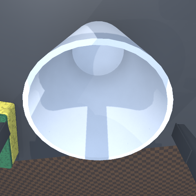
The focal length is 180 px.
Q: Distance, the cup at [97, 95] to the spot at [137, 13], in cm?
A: 8.7
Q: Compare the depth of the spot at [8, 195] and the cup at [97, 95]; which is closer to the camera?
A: cup at [97, 95]
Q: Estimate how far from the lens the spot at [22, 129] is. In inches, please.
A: 10.2
